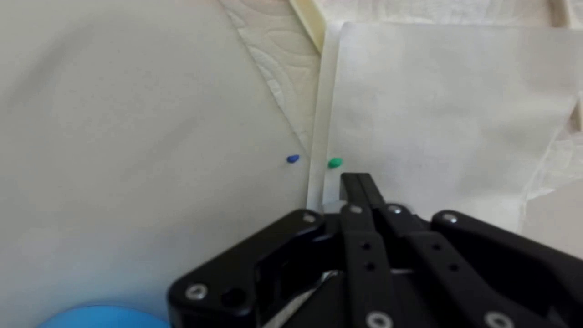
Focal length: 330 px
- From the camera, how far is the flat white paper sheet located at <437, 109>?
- 0.176 meters
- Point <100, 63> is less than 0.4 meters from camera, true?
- Yes
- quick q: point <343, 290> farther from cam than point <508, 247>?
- No
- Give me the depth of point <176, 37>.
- 0.155 meters
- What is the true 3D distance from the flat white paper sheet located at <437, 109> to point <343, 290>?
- 0.128 meters
